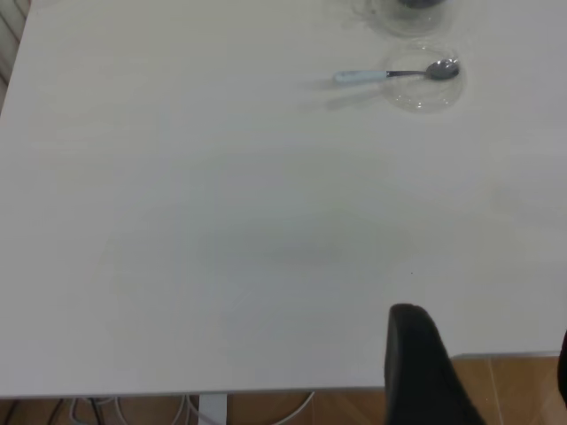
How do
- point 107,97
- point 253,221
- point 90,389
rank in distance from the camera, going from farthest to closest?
point 107,97
point 253,221
point 90,389

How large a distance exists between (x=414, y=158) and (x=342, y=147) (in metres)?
0.071

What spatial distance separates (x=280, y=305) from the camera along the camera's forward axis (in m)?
0.473

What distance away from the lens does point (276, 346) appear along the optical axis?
0.458 meters

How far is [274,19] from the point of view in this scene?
0.616 m

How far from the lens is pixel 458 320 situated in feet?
1.519

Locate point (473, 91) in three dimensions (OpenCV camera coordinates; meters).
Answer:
(0.190, -0.132, 0.566)

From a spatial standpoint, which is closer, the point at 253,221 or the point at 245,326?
the point at 245,326

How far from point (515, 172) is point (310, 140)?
0.653 ft

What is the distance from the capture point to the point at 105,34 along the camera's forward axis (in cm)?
61.2

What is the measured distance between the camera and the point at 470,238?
49.5 centimetres

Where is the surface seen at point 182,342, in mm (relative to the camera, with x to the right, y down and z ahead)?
(-90, 105, 462)

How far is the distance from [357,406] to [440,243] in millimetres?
542

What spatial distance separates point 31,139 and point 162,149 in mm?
134

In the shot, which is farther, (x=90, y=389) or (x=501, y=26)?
(x=501, y=26)

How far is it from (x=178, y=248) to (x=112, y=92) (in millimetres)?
198

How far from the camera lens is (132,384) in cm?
44.8

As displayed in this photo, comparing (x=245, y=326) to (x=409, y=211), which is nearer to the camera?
(x=245, y=326)

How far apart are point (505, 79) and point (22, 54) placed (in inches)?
20.49

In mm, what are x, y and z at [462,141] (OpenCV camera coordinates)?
(171, -77, 540)

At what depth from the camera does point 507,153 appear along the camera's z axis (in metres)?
0.533

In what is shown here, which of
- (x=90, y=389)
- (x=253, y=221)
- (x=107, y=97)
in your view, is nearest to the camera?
(x=90, y=389)

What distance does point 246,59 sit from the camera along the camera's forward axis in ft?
1.944
